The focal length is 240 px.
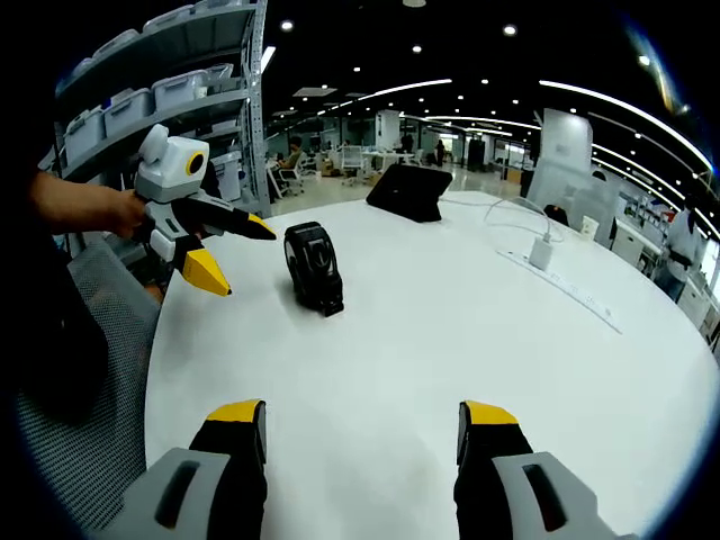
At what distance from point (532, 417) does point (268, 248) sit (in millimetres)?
472

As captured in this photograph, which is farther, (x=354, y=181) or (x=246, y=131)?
(x=354, y=181)

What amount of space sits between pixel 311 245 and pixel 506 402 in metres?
0.247

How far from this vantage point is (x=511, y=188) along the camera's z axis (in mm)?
3991

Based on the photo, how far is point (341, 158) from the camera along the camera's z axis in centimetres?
451.3

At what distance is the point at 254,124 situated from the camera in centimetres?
74.9

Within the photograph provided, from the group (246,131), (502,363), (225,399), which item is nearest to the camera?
(225,399)

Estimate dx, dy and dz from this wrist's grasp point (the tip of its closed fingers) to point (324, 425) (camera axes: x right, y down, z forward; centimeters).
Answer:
(-3.3, 4.3, 3.1)

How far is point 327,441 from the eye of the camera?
0.478ft

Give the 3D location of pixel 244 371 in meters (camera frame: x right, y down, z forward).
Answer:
(-0.111, 0.080, 0.195)

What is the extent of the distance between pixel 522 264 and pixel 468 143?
6019mm

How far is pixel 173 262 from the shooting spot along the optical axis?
0.145 m

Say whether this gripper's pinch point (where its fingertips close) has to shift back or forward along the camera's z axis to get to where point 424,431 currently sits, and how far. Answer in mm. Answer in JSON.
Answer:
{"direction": "forward", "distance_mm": 25}

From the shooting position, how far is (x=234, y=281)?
33.1 centimetres

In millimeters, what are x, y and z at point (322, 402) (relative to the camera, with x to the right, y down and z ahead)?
(-32, 93, 175)

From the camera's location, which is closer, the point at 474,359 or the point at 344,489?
the point at 344,489

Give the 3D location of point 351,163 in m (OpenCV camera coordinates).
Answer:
(-0.227, -2.522, 4.414)

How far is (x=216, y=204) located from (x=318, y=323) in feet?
0.626

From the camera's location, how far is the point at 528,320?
0.809ft

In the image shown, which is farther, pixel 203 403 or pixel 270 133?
pixel 270 133

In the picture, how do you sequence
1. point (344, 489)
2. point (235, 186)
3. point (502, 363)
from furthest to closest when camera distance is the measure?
point (235, 186), point (502, 363), point (344, 489)

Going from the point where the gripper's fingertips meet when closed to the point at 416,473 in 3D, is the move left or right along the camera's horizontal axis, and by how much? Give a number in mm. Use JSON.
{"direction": "right", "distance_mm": 33}

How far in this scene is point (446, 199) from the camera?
737 mm

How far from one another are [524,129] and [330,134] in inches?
187.95

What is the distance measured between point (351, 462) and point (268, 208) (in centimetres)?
108.8

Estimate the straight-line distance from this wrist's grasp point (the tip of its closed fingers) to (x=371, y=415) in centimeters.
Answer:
5.4

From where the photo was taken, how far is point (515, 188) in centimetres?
402.3
